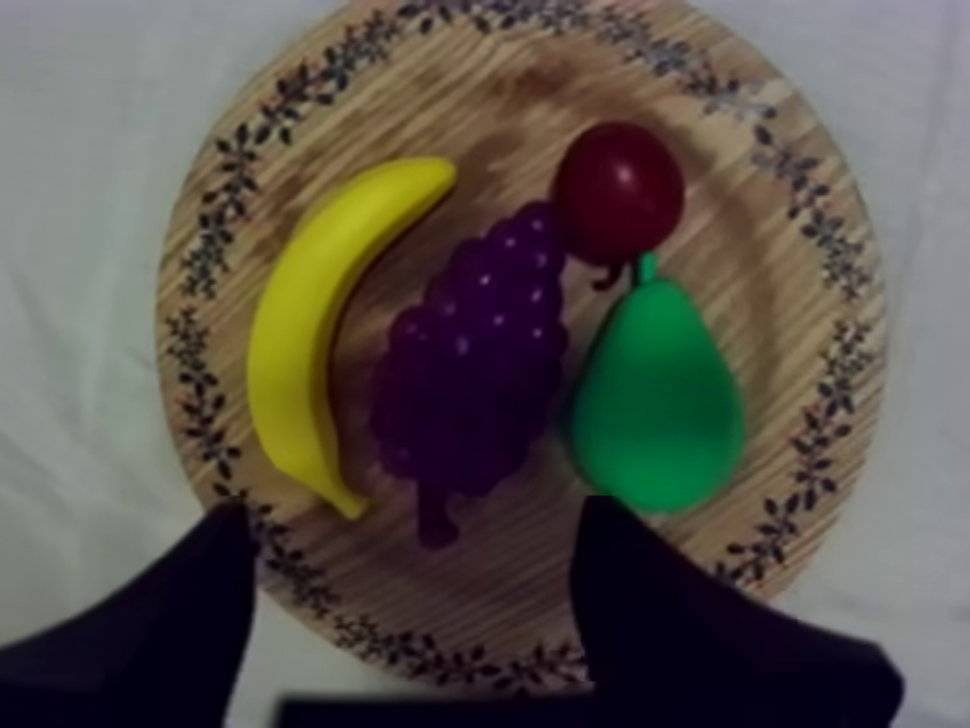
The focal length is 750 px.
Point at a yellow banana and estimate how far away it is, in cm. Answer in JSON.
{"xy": [384, 200], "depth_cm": 28.9}
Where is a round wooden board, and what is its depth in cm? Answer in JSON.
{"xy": [473, 82], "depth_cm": 29.9}
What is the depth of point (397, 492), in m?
0.337
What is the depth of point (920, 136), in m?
0.256
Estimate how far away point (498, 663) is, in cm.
32.9
